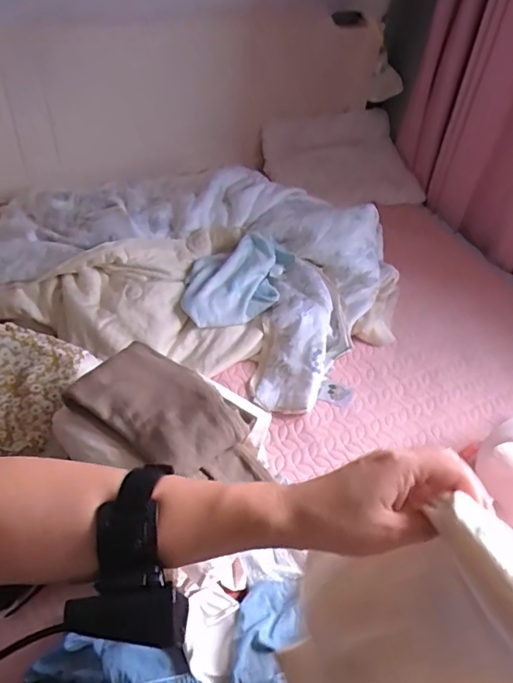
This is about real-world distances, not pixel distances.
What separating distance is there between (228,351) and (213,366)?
0.215ft

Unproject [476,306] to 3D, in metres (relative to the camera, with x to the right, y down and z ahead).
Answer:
(0.626, -0.100, 1.447)

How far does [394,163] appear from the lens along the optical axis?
167.4cm

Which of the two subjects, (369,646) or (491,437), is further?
(491,437)

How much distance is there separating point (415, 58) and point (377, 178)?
0.374m

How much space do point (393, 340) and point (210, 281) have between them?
0.470 m

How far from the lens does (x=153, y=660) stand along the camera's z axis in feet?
2.200

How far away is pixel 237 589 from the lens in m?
0.800

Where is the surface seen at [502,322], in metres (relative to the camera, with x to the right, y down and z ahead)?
(0.675, -0.052, 1.399)

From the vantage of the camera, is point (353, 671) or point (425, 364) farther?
point (425, 364)

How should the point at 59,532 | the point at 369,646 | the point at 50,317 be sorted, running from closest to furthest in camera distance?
1. the point at 59,532
2. the point at 369,646
3. the point at 50,317

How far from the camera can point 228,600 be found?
0.754 metres

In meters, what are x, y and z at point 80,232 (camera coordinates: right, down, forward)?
(-0.442, -0.274, 1.283)

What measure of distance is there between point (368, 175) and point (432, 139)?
220 mm

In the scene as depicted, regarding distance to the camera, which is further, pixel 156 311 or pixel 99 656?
pixel 156 311

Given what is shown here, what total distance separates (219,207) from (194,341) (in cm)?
41.6

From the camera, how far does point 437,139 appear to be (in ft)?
5.027

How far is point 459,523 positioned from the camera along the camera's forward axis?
0.286m

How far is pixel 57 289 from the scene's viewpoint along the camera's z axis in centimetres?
119.7

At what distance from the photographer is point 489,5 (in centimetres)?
121.5

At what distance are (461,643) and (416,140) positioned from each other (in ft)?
5.019

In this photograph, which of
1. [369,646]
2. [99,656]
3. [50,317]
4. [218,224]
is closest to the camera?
[369,646]

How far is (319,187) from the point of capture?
1653 millimetres
